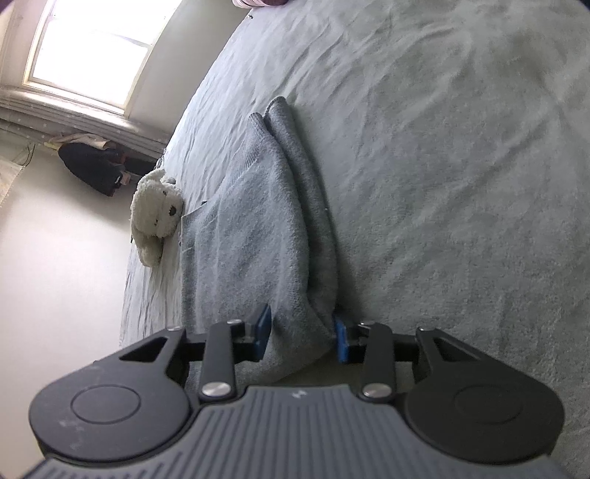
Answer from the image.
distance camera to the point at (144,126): 206.0 centimetres
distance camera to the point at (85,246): 170.6 centimetres
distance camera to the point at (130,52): 161.1 centimetres
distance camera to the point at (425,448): 3.7 centimetres
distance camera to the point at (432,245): 12.0 centimetres
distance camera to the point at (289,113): 26.3 centimetres
